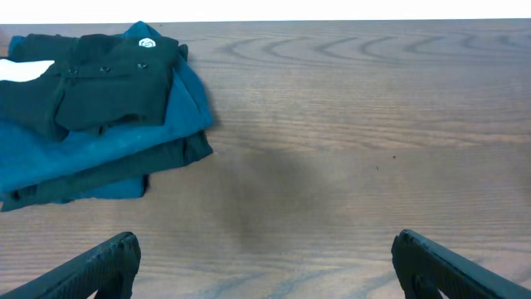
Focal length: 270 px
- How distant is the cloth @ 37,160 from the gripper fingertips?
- about 36.0 centimeters
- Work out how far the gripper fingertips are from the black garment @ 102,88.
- about 33.2 centimeters
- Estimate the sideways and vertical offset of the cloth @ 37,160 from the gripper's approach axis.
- left by 27.9 centimeters; down by 8.2 centimeters
